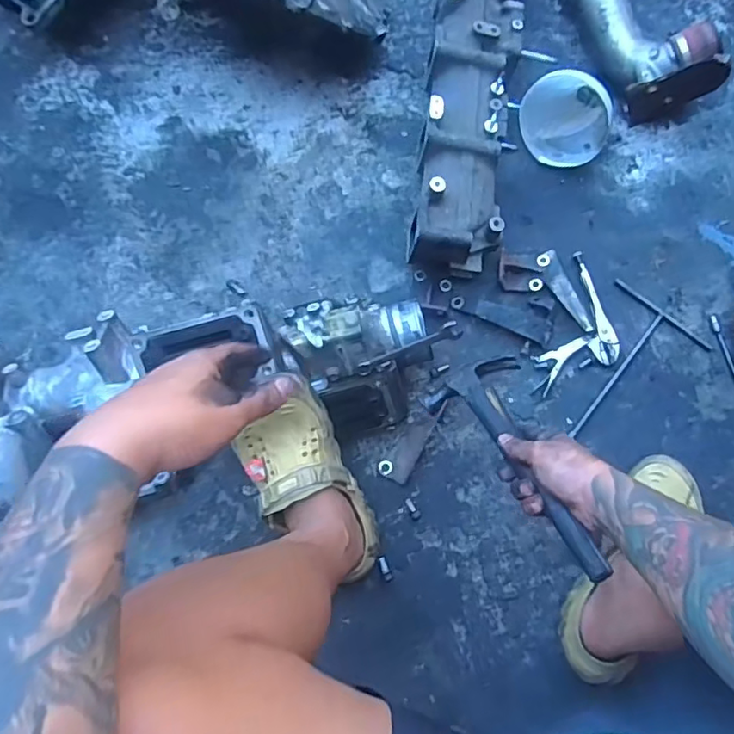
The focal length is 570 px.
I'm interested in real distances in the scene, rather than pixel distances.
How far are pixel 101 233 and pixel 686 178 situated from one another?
0.966 meters

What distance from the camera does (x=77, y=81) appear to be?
1.040m

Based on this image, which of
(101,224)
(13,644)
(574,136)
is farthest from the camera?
(101,224)

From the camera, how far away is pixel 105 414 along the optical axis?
350 mm

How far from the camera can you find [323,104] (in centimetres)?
98.4

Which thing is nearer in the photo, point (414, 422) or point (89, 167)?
point (414, 422)

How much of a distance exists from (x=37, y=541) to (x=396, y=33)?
98.0 cm

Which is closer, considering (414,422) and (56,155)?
(414,422)

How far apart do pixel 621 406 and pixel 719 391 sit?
6.07 inches

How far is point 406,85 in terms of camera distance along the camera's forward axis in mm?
969

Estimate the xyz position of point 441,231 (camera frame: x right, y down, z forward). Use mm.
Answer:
(109, -189, 776)

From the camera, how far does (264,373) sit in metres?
0.744

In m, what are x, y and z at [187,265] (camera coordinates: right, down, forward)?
(-0.275, -0.166, 0.959)

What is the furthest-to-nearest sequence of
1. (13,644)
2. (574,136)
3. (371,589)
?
(574,136), (371,589), (13,644)

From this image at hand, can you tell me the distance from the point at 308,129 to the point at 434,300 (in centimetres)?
37.5

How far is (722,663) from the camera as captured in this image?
0.368m

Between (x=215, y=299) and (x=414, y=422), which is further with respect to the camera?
(x=215, y=299)

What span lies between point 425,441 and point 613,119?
24.82 inches

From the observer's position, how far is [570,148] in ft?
2.957

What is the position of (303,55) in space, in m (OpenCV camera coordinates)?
(-0.105, -0.552, 1.005)

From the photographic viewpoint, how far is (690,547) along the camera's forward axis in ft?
1.337

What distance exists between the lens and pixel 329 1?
808 millimetres

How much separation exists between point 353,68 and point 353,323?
1.774 ft
